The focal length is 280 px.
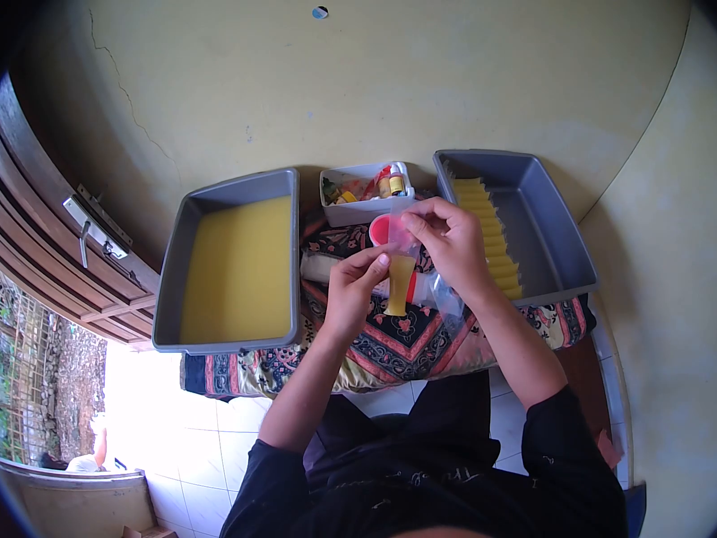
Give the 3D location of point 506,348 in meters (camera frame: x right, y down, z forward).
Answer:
(0.184, 0.099, 0.298)

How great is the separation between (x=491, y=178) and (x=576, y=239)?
271mm

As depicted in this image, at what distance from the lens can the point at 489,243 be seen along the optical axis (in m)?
0.545

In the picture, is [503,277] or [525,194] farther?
[525,194]

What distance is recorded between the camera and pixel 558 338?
1.581 ft

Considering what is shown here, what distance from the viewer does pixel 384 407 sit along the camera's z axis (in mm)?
1021

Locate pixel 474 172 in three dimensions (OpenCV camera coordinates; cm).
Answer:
(28.3, -24.3, 61.1)

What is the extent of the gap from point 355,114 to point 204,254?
0.440 meters

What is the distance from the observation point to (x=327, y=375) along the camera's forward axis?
0.346 metres

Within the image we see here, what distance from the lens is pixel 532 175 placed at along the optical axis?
0.593 m

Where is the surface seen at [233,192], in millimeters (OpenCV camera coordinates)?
(-292, -177, 574)

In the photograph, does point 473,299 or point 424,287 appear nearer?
point 473,299

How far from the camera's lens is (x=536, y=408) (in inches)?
11.70

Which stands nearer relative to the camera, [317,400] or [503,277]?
[317,400]

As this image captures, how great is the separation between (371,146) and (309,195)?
19.8cm

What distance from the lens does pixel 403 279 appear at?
0.369 m

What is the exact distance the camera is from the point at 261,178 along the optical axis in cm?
56.2

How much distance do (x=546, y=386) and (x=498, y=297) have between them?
0.164 m

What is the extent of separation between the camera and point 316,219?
640 millimetres

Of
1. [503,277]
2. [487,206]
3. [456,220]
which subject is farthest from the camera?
[487,206]

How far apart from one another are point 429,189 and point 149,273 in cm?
85.0

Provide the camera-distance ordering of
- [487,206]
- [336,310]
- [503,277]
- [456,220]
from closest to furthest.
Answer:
[456,220], [336,310], [503,277], [487,206]

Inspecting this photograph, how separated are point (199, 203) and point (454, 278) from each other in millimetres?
610
